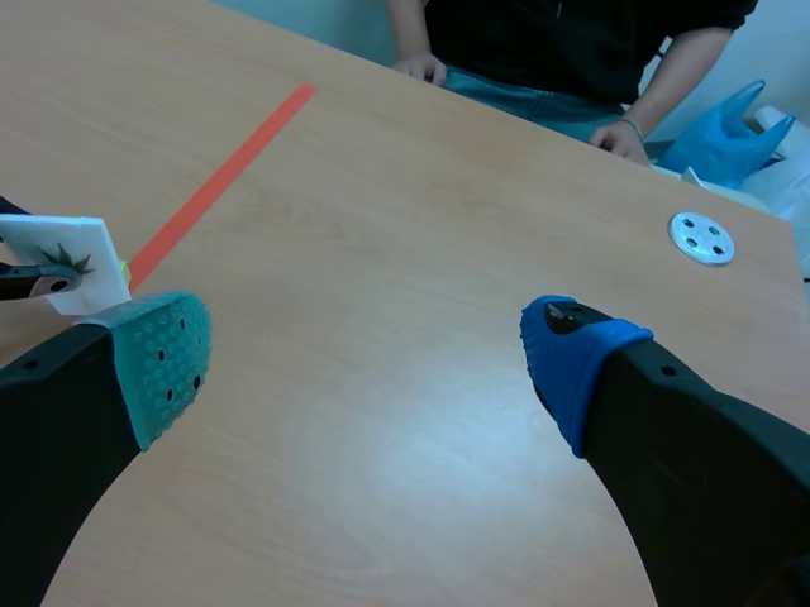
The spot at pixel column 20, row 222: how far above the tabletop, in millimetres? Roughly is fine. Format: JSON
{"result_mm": 89}
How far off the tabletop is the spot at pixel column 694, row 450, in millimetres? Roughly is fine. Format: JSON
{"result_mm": 275}
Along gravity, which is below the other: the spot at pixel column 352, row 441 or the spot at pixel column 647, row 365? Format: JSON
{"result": "spot at pixel column 352, row 441"}
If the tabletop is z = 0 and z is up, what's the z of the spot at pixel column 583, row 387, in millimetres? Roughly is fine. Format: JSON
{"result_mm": 254}
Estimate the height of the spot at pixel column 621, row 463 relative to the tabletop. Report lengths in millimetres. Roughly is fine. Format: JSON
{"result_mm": 256}
